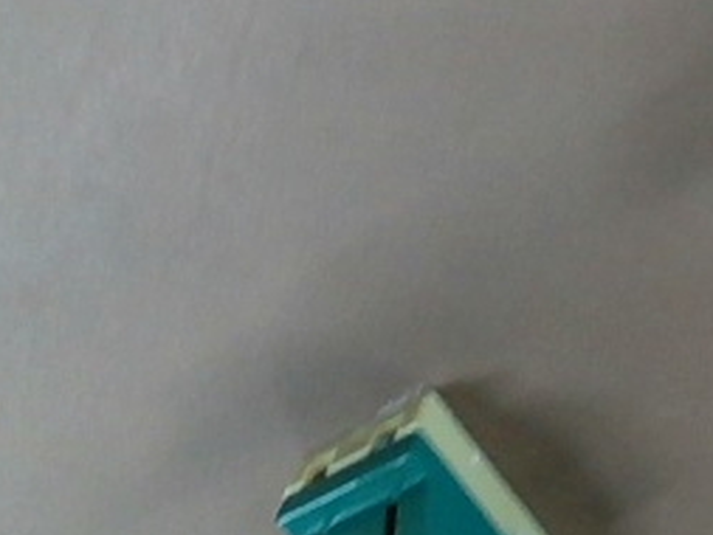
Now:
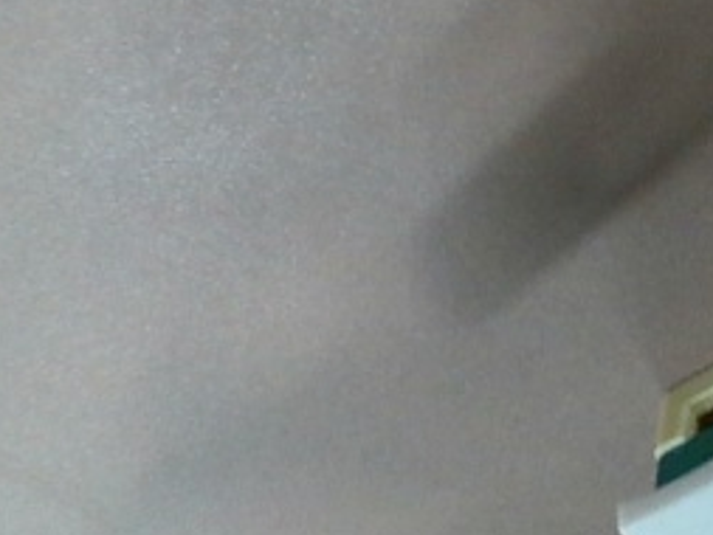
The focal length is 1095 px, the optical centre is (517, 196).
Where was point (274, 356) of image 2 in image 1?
[41, 403]
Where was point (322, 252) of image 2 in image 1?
[82, 334]
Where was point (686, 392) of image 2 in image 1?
[315, 455]
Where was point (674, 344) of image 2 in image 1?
[311, 422]
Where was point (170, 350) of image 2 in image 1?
out of view
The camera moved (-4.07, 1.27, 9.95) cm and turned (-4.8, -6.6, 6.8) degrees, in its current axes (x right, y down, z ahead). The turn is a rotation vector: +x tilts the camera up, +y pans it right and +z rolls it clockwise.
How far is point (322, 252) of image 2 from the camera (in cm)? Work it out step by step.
Same point in image 1: (82, 334)
Lens distortion: small
Corrected for the turn = (82, 334) rotated by (4.8, 6.6, -6.8) degrees = (238, 279)
Shift in x = 238 - 322 = -84 px
Pixels from centre = 238 - 517 = -279 px
Depth = (focal length × move right - pixels from centre × move ahead) / shift = (1095 × (-4.07) - (-279) × 9.95) / (-84) = (-4456.65 - (-2776.05)) / (-84) = -1680.6 / (-84) = 20.0 cm
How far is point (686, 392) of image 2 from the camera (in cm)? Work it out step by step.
Same point in image 1: (315, 455)
Lens distortion: small
Corrected for the turn = (315, 455) rotated by (4.8, 6.6, -6.8) degrees = (471, 371)
Shift in x = 471 - 686 = -215 px
Pixels from centre = 471 - 517 = -46 px
Depth = (focal length × move right - pixels from centre × move ahead) / shift = (1095 × (-4.07) - (-46) × 9.95) / (-215) = (-4456.65 - (-457.7)) / (-215) = -3998.95 / (-215) = 18.6 cm
